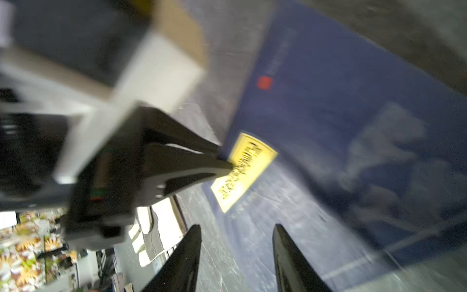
> Tell me how far the end effector's fingertips are from the yellow label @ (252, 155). Report lengths in meters.
0.066 m.
